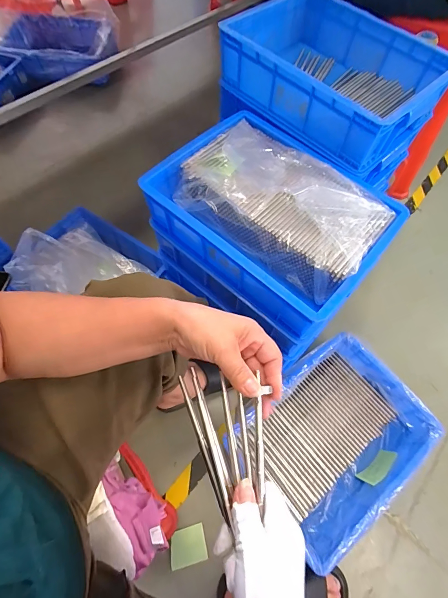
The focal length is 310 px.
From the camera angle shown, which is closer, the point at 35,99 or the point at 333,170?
the point at 333,170

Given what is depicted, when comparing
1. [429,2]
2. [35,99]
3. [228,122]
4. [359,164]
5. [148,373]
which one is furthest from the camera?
[35,99]

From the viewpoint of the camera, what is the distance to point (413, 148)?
99.5 centimetres

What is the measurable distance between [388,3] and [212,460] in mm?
1060

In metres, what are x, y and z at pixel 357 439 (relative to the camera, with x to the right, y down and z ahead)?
(0.321, 0.336, 0.737)

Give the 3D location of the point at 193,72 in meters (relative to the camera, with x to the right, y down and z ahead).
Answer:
(-0.130, -0.973, 1.350)

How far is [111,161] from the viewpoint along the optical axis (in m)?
1.11

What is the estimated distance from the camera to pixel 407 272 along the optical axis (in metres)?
1.06

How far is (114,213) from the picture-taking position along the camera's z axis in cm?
111.6

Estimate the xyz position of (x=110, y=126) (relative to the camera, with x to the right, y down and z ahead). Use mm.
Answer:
(-535, -814, 1495)

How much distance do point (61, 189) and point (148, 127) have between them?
40.2 cm

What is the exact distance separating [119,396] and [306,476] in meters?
0.52

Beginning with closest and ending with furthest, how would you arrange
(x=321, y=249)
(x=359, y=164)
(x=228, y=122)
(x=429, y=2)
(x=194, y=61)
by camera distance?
(x=321, y=249)
(x=359, y=164)
(x=228, y=122)
(x=429, y=2)
(x=194, y=61)

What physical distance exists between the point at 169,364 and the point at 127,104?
1.42 meters

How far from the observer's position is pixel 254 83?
65.2 cm

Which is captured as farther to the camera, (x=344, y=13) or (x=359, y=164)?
(x=344, y=13)

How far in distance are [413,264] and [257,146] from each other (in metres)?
0.77

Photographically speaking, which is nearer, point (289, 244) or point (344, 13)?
point (289, 244)

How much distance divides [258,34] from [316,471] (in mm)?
1039

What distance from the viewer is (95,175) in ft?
3.67

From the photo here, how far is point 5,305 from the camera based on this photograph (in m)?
0.33

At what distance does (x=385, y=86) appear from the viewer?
70.5 cm

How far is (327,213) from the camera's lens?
53.7 cm
